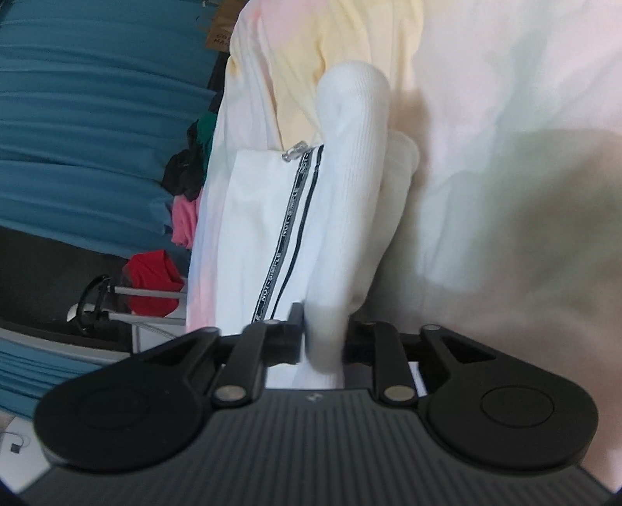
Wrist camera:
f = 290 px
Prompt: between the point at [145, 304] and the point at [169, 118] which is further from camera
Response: point at [169, 118]

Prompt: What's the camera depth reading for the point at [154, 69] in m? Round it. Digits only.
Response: 1.3

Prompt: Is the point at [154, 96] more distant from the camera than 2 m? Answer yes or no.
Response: no

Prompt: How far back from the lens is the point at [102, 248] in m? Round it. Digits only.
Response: 1.3

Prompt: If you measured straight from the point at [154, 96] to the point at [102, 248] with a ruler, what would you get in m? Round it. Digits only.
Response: 0.9

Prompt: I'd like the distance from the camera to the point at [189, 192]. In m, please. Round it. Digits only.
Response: 1.3

